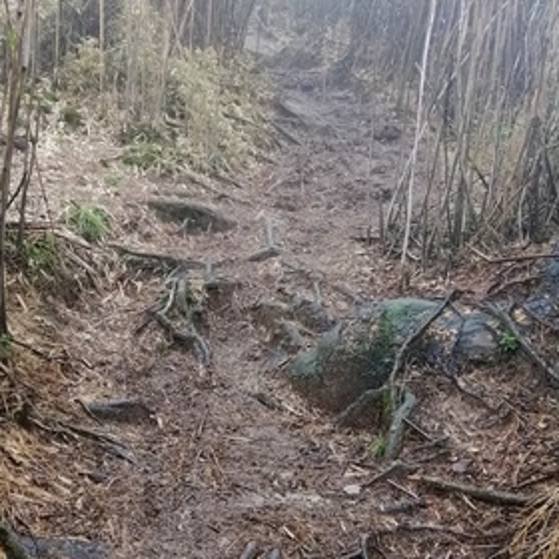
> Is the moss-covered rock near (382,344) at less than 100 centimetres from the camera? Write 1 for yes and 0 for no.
0
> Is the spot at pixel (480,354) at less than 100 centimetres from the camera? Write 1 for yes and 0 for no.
0
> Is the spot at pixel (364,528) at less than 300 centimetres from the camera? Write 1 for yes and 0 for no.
1
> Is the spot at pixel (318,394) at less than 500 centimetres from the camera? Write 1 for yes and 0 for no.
1
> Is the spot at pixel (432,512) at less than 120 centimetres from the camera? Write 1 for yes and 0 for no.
0
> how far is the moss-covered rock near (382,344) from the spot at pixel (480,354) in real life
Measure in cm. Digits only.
27.3
